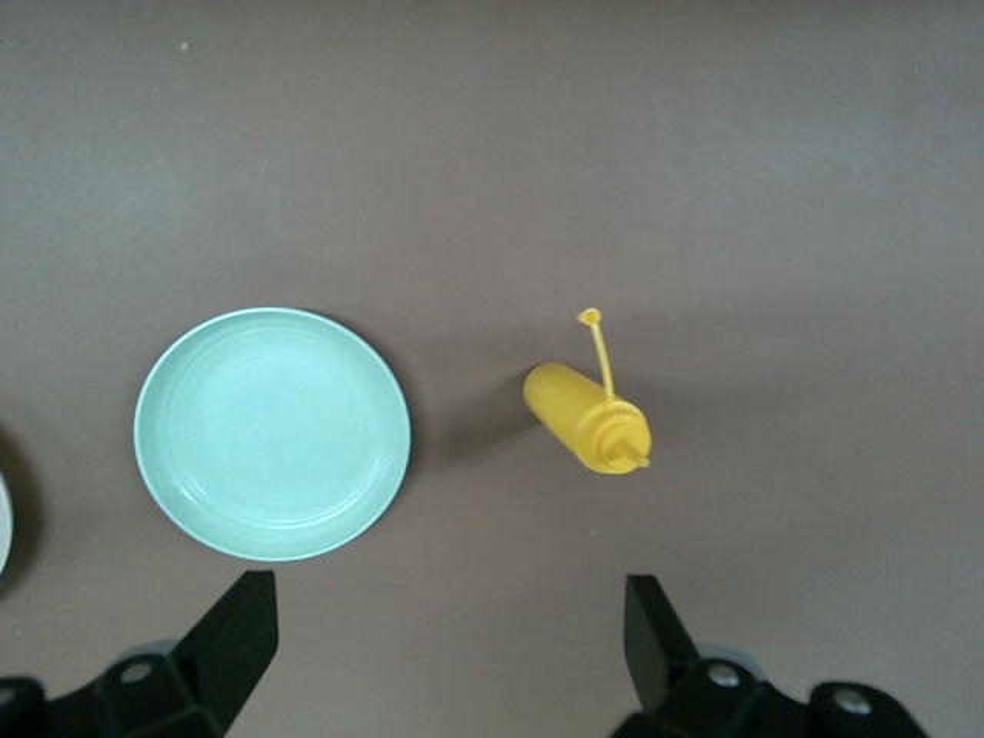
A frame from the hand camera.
(1) How far must the end effector move forward until its tips are level with the mint-green plate near (271, 423)?
Solution: roughly 30.5 cm
(2) How distant is the yellow squeeze bottle near (606, 431) from the gripper fingertips?
Solution: roughly 20.8 cm
(3) If you want to line up with the mint-green plate near (271, 423), is it a left or a right move?
Solution: left
